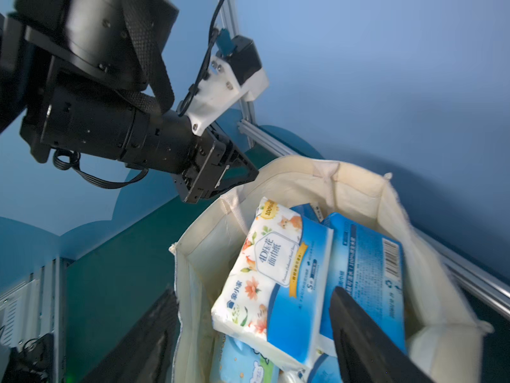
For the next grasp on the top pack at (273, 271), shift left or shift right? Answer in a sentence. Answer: For alignment with the top pack at (273, 271), the direction of travel is right.
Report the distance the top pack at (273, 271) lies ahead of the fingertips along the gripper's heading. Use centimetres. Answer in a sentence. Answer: Along where the gripper points, the separation between its tips and the top pack at (273, 271) is 9.1 centimetres.
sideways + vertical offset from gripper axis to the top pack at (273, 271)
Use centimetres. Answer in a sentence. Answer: The sideways and vertical offset from the gripper's axis to the top pack at (273, 271) is 2.5 centimetres right and 7.7 centimetres down.
